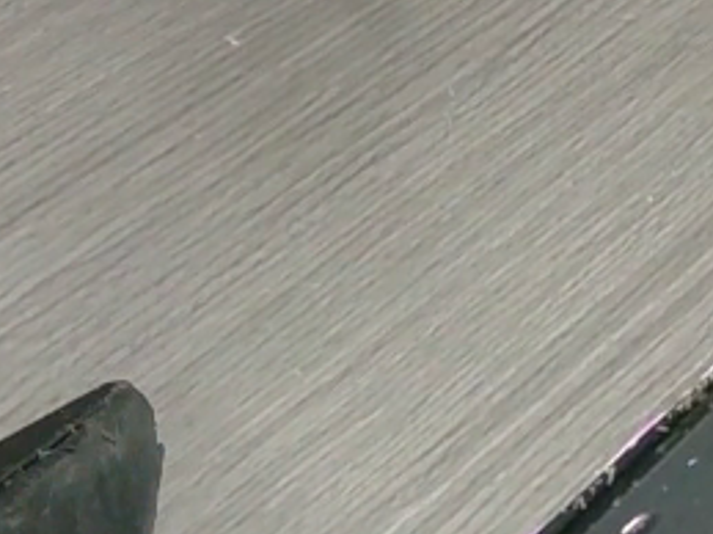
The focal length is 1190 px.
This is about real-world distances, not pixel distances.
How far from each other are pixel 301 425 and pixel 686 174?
15.9 cm

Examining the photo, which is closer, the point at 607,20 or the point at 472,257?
the point at 472,257

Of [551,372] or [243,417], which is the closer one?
[243,417]

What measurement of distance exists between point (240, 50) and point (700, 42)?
16.4 centimetres

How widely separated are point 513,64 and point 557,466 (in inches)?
5.24

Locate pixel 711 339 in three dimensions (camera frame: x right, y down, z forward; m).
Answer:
(0.120, 0.024, 0.388)

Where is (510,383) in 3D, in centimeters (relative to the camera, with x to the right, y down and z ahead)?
(4.9, 3.6, 36.7)

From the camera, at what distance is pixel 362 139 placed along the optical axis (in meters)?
0.375

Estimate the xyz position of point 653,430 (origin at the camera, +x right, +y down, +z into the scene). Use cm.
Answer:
(9.8, 5.4, 38.0)

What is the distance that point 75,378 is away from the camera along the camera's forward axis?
1.112 ft

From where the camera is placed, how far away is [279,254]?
1.181 ft

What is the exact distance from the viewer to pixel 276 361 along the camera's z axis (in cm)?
35.3

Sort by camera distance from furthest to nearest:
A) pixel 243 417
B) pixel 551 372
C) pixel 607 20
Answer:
1. pixel 607 20
2. pixel 551 372
3. pixel 243 417

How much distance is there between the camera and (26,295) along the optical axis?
341 mm

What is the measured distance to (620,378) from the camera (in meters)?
0.377

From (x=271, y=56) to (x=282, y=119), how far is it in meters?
0.020

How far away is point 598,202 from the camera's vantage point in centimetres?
39.0

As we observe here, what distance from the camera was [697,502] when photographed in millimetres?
373

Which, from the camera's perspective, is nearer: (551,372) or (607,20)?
(551,372)

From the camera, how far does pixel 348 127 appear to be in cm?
37.5

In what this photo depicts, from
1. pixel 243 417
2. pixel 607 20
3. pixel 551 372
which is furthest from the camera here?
pixel 607 20

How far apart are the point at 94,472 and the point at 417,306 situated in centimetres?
24.2

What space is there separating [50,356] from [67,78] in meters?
0.081
